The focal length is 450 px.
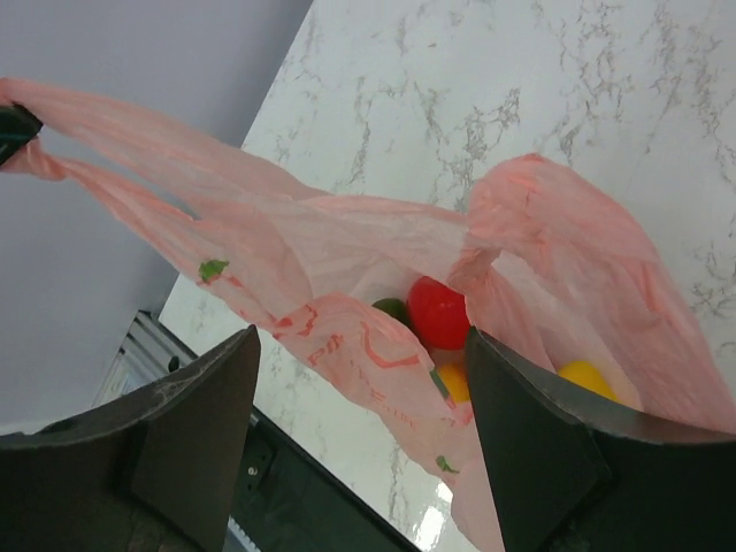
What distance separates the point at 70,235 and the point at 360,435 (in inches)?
20.76

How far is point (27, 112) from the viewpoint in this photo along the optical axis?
0.19 m

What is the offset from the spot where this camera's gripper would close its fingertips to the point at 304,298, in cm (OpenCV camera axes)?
(-3.7, -0.7, 13.7)

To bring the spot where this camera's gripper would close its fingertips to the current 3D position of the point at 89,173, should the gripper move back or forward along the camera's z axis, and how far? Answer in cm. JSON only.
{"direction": "forward", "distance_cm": 7.0}

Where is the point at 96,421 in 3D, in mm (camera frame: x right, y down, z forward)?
(-46, 25, 77)

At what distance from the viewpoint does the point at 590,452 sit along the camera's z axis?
0.219ft

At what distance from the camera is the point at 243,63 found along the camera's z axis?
0.78 m

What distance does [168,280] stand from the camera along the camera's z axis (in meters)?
0.81

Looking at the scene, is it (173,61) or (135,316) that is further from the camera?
(135,316)

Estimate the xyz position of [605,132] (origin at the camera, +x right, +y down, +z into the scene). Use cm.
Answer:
(23.6, -14.2, 44.0)

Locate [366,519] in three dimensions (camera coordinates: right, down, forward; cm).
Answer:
(0.0, 24.9, 45.9)

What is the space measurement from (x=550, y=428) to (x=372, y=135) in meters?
0.57

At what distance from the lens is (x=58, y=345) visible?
2.328 ft

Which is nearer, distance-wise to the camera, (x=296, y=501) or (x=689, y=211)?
(x=689, y=211)

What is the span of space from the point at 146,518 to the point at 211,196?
18.3 centimetres

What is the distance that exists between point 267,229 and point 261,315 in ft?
0.20

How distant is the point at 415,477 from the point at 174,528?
0.41m

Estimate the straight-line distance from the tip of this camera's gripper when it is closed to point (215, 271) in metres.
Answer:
0.14

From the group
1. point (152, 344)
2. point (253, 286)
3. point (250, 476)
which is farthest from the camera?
point (152, 344)

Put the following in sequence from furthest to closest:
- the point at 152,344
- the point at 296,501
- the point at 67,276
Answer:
the point at 152,344, the point at 67,276, the point at 296,501

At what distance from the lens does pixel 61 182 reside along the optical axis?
63.6 centimetres

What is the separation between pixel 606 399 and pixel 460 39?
58.6cm

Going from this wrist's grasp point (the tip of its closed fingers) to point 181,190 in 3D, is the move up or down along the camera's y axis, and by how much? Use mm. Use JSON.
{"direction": "up", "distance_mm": 65}

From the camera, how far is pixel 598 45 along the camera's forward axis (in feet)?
1.53

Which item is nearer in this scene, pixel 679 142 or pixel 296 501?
pixel 679 142

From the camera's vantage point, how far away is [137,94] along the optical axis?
26.35 inches

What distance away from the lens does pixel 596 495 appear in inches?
2.57
